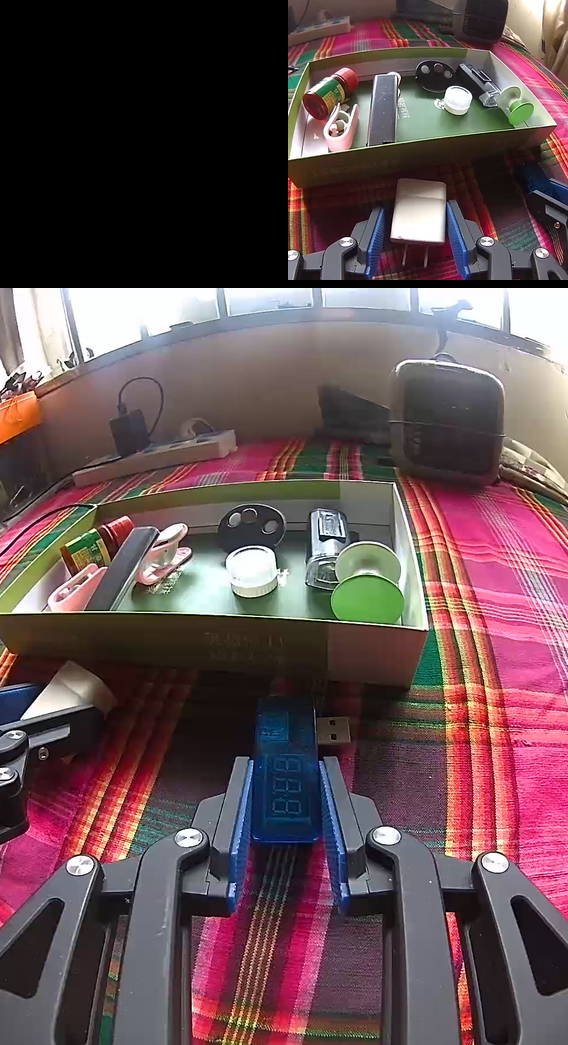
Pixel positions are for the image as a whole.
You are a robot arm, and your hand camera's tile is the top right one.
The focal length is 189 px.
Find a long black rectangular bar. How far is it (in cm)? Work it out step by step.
Location: (383, 111)
Edge pixels: (370, 108), (397, 110)
Apparent size = √((397 − 370)² + (110 − 108)²) = 27 px
Physical size ≈ 2.1 cm
Depth = focal length × physical size / apparent size = 189 × 2.1 / 27 = 14.7 cm
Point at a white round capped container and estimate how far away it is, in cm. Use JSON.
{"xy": [457, 100], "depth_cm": 17.5}
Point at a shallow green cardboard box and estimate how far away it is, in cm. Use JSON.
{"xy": [360, 169], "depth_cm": 12.4}
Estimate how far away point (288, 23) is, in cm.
27.0
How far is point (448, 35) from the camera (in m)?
0.35
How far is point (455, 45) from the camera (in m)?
0.31
